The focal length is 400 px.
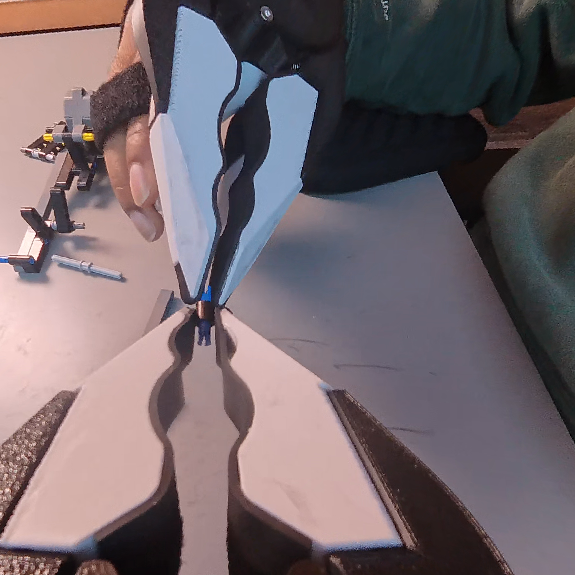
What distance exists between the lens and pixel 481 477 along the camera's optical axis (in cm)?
19.6

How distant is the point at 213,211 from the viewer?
148mm

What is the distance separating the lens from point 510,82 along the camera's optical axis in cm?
36.7

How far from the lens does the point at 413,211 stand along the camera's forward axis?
330mm

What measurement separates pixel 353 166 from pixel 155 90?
0.209m

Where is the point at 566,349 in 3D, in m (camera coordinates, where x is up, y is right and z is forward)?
(-0.034, 0.129, 0.220)

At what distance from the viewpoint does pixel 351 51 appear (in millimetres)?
309

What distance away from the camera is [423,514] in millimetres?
69

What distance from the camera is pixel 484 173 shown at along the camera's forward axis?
37.7 cm

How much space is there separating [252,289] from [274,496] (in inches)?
8.04

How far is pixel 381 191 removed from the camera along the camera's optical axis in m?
0.344

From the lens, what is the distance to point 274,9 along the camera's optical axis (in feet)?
0.583

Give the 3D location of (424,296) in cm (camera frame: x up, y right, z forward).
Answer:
(-1.0, 8.0, 27.3)

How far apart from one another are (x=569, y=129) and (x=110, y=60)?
1.503 feet

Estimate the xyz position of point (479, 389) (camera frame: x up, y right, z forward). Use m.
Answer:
(-0.057, 0.097, 0.229)
